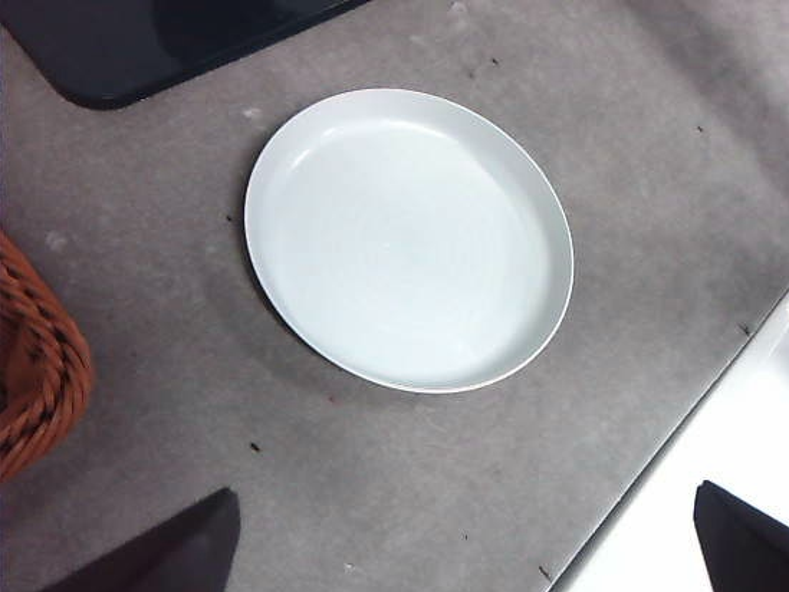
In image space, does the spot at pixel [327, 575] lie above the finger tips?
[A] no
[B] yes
A
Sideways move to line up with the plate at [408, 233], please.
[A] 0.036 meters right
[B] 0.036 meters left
B
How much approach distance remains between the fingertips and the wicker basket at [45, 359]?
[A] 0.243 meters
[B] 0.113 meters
B
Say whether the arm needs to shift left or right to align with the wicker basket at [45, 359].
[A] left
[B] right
A
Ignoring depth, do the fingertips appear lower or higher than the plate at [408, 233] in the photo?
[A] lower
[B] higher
A
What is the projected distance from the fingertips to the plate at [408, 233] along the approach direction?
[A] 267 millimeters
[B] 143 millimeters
A
